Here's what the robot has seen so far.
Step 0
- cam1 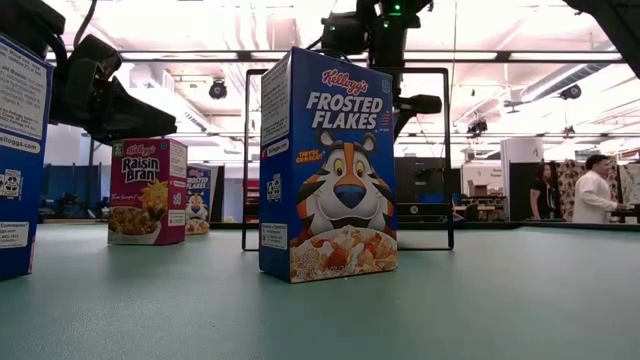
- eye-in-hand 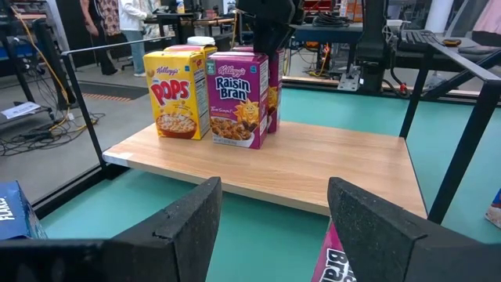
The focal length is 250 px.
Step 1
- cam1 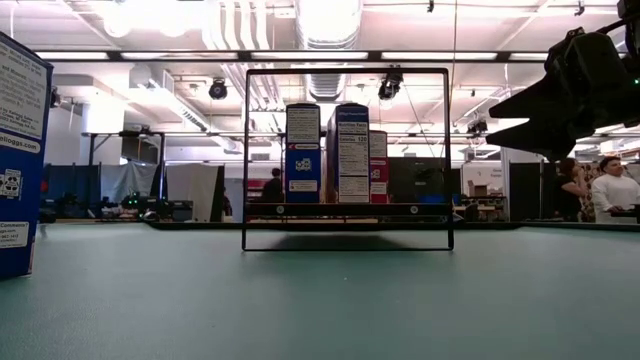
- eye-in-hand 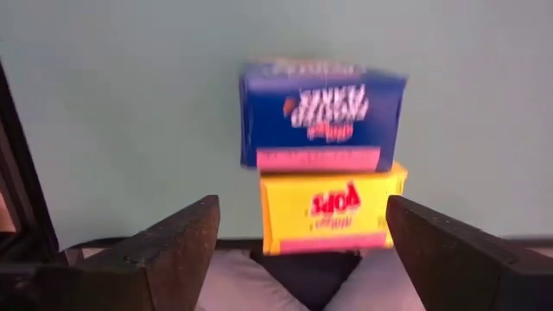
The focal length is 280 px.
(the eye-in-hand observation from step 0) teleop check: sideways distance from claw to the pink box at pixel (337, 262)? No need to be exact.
right 3 centimetres
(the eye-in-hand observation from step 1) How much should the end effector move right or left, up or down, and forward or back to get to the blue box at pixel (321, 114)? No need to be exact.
right 1 centimetre, then up 3 centimetres, then forward 3 centimetres
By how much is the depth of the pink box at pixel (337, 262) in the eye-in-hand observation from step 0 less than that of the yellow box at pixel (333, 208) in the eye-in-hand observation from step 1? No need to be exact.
4 centimetres
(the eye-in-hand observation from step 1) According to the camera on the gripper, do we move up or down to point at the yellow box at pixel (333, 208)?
down
